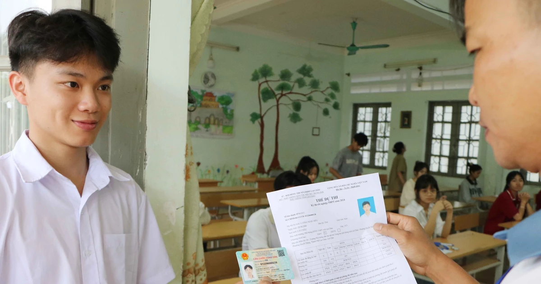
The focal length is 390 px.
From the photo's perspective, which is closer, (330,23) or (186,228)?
(186,228)

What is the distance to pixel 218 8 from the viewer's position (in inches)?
261

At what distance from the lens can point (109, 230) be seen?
3.66 feet

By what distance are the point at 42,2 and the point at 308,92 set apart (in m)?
7.42

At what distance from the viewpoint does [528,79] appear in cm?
47

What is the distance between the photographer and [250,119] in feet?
25.2

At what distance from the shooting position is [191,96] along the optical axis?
1624 mm

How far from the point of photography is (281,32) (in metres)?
7.95

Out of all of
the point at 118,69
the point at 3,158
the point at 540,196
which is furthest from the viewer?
the point at 540,196

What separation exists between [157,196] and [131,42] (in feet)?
1.83

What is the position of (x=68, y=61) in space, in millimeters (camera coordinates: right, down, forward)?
(-521, -209, 1015)

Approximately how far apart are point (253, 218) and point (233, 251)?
280mm

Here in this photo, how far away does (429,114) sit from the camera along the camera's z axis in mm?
8023

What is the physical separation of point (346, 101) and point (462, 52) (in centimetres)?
266

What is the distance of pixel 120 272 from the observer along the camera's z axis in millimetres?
1115

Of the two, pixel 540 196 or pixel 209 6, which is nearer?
pixel 209 6

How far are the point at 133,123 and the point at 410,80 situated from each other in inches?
302

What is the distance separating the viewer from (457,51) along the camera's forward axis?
7578 mm

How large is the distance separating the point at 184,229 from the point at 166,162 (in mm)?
284

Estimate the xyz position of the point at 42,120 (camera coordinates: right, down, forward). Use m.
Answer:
(-0.58, -0.06, 1.00)

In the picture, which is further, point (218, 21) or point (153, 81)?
point (218, 21)

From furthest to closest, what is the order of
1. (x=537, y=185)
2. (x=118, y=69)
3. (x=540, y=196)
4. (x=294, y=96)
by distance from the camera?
1. (x=294, y=96)
2. (x=537, y=185)
3. (x=540, y=196)
4. (x=118, y=69)

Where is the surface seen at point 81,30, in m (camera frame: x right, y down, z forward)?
(-0.50, -0.30, 1.05)
